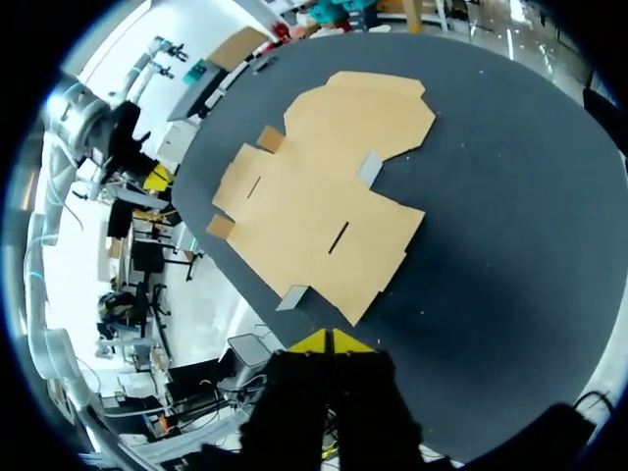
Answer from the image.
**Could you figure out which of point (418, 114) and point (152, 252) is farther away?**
point (152, 252)

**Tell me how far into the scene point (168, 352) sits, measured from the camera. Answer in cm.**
201.0

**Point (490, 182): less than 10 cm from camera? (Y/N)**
N.

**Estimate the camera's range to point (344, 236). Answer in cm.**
24.4

